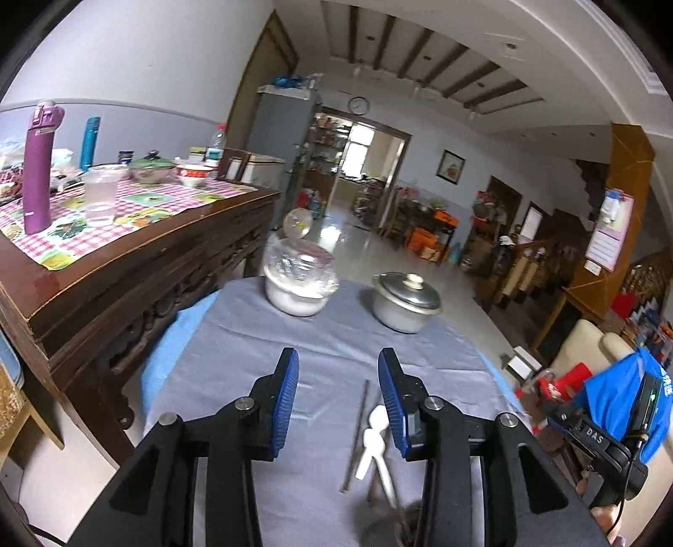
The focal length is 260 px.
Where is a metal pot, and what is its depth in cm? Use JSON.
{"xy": [405, 301], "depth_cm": 66.2}
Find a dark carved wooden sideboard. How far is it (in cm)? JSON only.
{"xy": [115, 323], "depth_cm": 26.2}
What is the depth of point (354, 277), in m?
2.612
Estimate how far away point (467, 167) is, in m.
4.243
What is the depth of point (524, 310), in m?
2.647
